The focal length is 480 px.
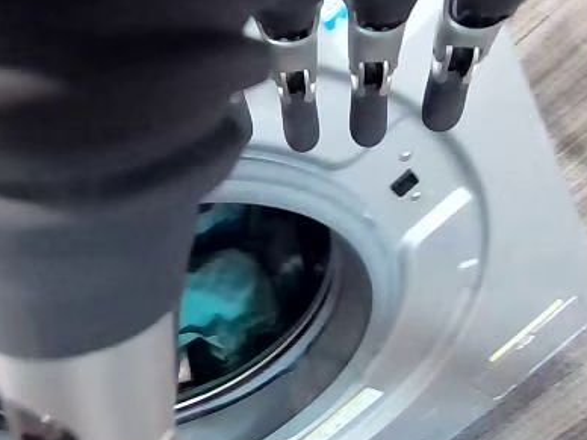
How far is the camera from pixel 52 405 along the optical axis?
6.8cm

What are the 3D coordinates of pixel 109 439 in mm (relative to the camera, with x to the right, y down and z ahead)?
(-28, 33, 73)

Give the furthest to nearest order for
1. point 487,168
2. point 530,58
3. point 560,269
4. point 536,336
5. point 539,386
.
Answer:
point 530,58
point 539,386
point 536,336
point 560,269
point 487,168

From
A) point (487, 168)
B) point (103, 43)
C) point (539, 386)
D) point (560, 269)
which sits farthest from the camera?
point (539, 386)

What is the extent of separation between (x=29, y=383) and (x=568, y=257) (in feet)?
1.367

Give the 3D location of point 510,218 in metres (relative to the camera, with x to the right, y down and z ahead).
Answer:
(0.147, -0.001, 0.327)

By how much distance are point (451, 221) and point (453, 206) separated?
1.3cm

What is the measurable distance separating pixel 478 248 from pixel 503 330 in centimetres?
13.0

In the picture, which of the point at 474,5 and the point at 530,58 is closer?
the point at 474,5

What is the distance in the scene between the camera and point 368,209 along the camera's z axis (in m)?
0.280

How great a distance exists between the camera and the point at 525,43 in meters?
0.788

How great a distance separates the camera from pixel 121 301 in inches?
2.45

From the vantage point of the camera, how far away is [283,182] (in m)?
0.250

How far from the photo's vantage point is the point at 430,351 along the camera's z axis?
1.319 ft

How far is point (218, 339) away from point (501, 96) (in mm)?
344

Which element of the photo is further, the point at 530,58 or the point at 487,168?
the point at 530,58

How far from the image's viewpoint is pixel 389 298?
1.099ft

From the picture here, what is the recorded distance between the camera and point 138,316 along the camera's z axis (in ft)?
0.215

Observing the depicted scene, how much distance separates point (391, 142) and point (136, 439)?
213 mm

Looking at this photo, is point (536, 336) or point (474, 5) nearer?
point (474, 5)

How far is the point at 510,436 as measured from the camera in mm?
538

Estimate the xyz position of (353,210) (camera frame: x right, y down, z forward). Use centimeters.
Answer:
(3.4, -0.5, 27.3)

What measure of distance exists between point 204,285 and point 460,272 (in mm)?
252
